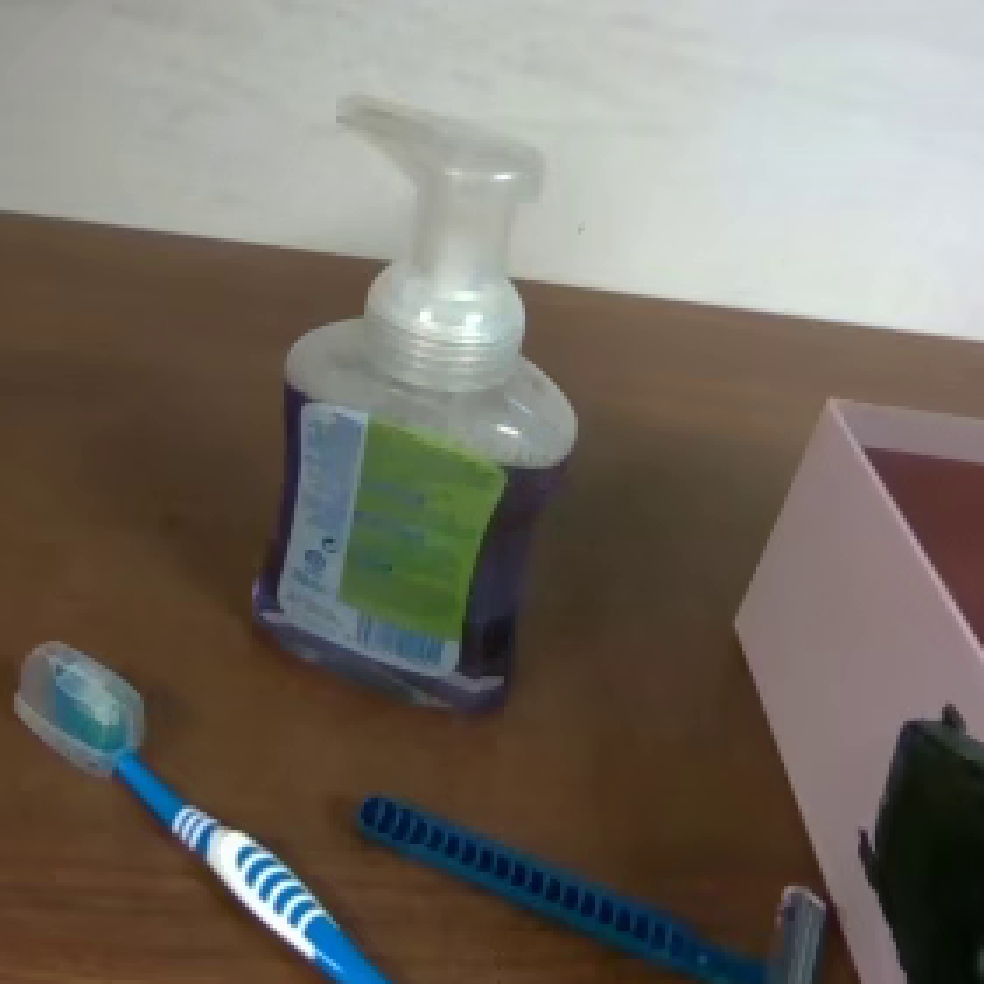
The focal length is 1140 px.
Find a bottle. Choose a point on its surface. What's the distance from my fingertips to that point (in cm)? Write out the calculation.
Where the fingertips would meet: pixel (328, 790), depth: about 9.5 cm
Bottle: pixel (425, 418), depth: about 30.1 cm
Ahead = object depth - fingertip depth = 30.1 - 9.5 = 20.6 cm
Right of the fingertips: about 2.3 cm
Down from the fingertips: about -2.6 cm
Straight-line distance = sqrt(ahead^2 + right^2 + down^2) = sqrt(20.6^2 + 2.3^2 + (-2.6)^2) = 20.9 cm
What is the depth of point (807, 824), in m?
0.319
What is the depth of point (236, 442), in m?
0.453
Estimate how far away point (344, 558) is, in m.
0.328
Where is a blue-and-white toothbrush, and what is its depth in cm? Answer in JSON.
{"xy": [75, 698], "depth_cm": 30.8}
